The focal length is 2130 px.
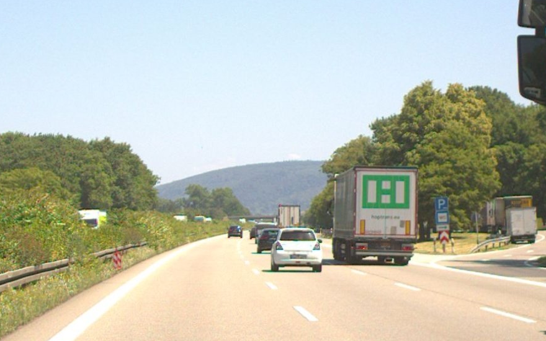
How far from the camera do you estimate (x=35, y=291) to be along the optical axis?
34474 mm

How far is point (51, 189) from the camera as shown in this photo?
55005 millimetres

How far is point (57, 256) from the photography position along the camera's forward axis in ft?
138

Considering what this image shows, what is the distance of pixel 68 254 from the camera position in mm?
47360

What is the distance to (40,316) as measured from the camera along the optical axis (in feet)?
105
